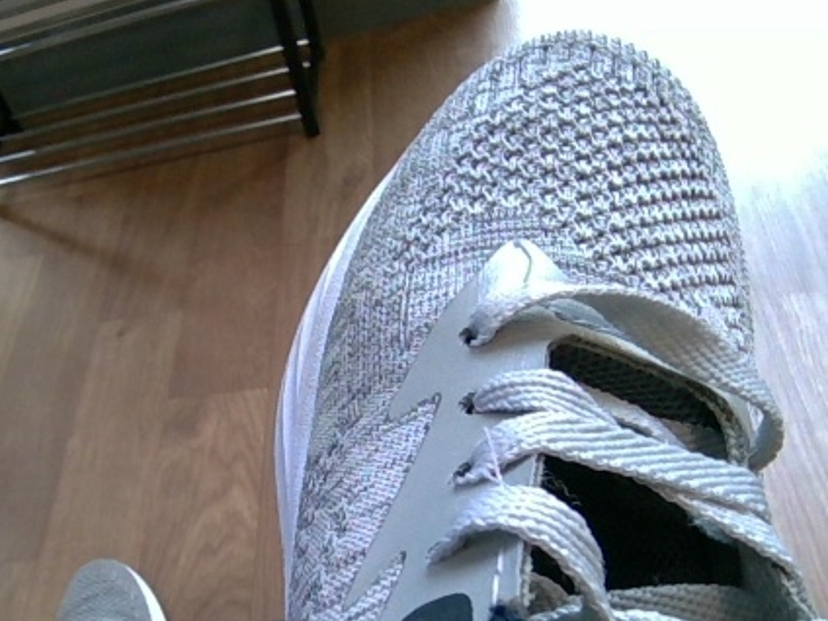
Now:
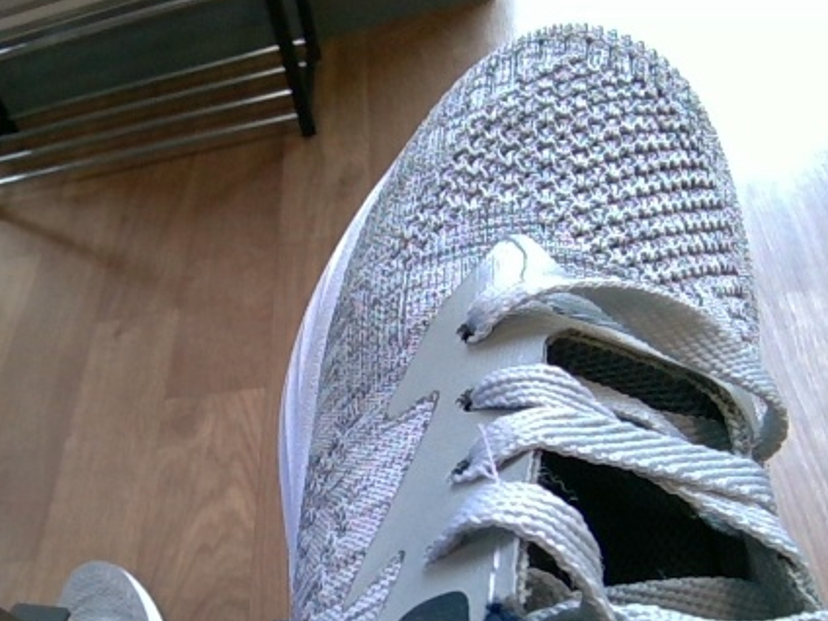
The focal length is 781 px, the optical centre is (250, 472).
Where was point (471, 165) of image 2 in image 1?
[475, 168]
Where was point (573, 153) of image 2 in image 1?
[576, 159]
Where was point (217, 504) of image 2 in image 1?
[220, 504]
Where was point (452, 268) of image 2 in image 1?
[454, 271]
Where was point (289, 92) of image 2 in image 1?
[293, 93]
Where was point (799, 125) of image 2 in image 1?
[803, 127]
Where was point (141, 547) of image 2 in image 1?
[144, 547]
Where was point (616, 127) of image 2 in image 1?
[618, 135]
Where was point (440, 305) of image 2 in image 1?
[443, 308]
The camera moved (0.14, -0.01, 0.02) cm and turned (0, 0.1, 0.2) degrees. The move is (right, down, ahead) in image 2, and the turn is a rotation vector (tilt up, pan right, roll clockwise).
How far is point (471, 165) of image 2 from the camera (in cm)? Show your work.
Match in image 1: (475, 168)
Lens distortion: small
Corrected for the turn = (475, 168) rotated by (0, -0.1, -0.2) degrees = (472, 167)
Parallax in y = 167 - 165 = 2 px, too small to triangulate
Depth by eye ≈ 14.1 cm
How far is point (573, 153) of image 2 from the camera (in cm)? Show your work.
Match in image 1: (576, 159)
Lens distortion: small
Corrected for the turn = (576, 159) rotated by (0, -0.1, -0.2) degrees = (573, 158)
Parallax in y = 158 - 153 = 5 px, too small to triangulate
Depth by eye ≈ 13.5 cm
